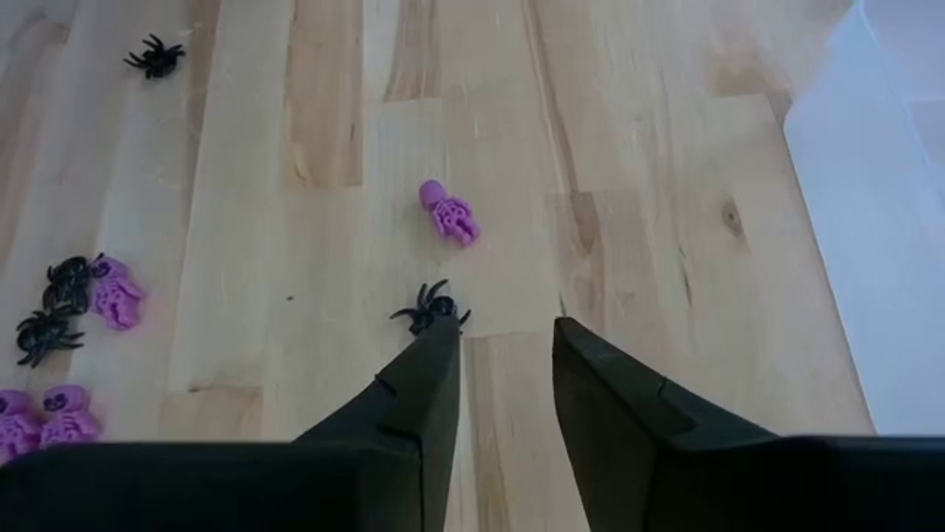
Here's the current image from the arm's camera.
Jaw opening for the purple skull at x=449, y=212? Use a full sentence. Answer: Side to side, the width of the purple skull at x=449, y=212 is about 0.017 m.
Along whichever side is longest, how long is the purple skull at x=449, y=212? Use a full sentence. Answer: Judging from the image, the purple skull at x=449, y=212 is about 0.035 m long.
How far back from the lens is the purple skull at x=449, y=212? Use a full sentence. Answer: The camera sees the purple skull at x=449, y=212 at a depth of 0.218 m.
